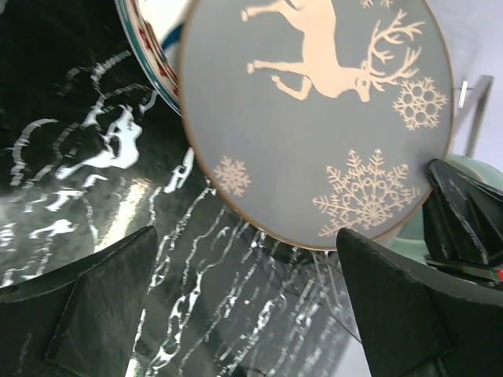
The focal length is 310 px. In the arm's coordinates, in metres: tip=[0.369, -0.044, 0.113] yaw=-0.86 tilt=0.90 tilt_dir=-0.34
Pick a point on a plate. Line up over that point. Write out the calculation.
Plate: at (318, 105)
Where the gripper would land: (140, 172)
Error right in the picture ≈ 0.100 m
Error up in the picture ≈ 0.042 m
Picture right, in the arm's axes = (cos(yaw), sin(yaw)) = (cos(-0.86), sin(-0.86)) = (0.652, -0.758)
Picture up, in the arm's axes = (-sin(yaw), cos(yaw)) = (0.758, 0.652)
Move = error right × picture right + error up × picture up = 0.100 × (0.652, -0.758) + 0.042 × (0.758, 0.652) = (0.097, -0.048) m
Target = tip + move = (0.369, -0.044) + (0.097, -0.048) = (0.466, -0.092) m
Distance to move = √(0.097² + (-0.048)²) = 0.108 m
Lined up to begin with (within 0.02 m)? 0.108 ≥ 0.02, so no
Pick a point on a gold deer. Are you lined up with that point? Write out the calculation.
Gold deer: at (313, 17)
Where the gripper would land: (140, 172)
Error right in the picture ≈ 0.110 m
Error up in the picture ≈ 0.097 m
Picture right, in the arm's axes = (cos(yaw), sin(yaw)) = (cos(-0.86), sin(-0.86)) = (0.652, -0.758)
Picture up, in the arm's axes = (-sin(yaw), cos(yaw)) = (0.758, 0.652)
Move = error right × picture right + error up × picture up = 0.110 × (0.652, -0.758) + 0.097 × (0.758, 0.652) = (0.145, -0.020) m
Target = tip + move = (0.369, -0.044) + (0.145, -0.020) = (0.514, -0.064) m
Distance to move = √(0.145² + (-0.020)²) = 0.146 m
Lined up (within 0.02 m)? 0.146 ≥ 0.02, so no
